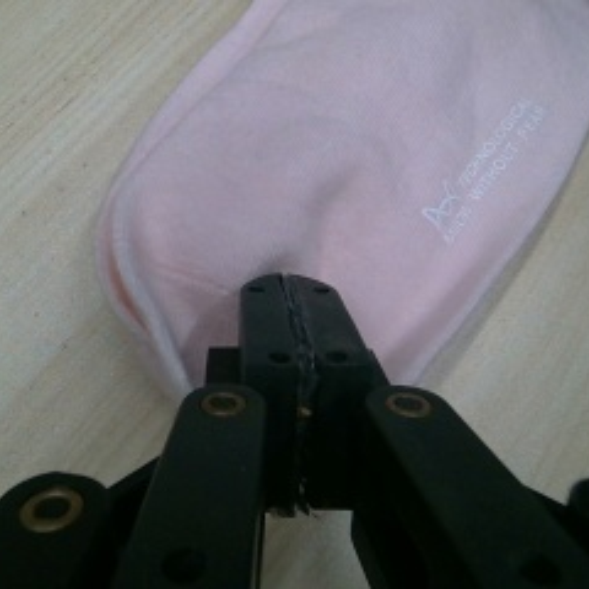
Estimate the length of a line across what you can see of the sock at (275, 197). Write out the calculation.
True size ≈ 10.7 cm
Edges: (109, 197), (550, 197)
Apparent size = 550 - 109 = 441 px
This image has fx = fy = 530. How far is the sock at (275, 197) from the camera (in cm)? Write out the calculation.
Depth = focal length * true size / apparent size = 530 * 10.7 / 441 = 12.9 cm
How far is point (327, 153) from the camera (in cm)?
12.1
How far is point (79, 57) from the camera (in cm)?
13.1
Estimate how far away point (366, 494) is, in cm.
7.7
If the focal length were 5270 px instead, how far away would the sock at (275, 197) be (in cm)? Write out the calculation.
Depth = focal length * true size / apparent size = 5270 * 10.7 / 441 = 127.9 cm
